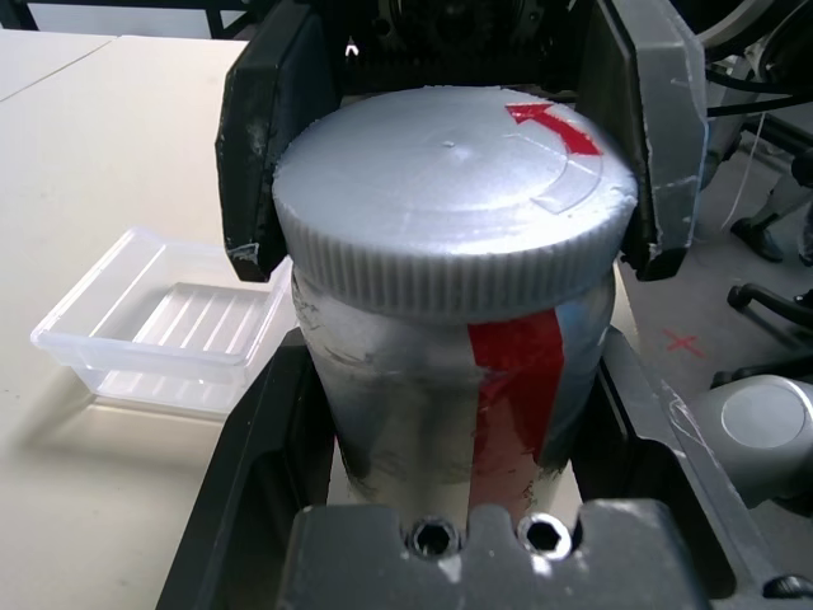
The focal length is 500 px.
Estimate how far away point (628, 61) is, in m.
0.082
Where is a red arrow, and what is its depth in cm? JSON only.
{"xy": [577, 142], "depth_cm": 8.1}
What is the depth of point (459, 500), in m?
0.094
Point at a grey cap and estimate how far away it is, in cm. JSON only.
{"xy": [461, 203], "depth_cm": 7.0}
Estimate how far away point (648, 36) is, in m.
0.083
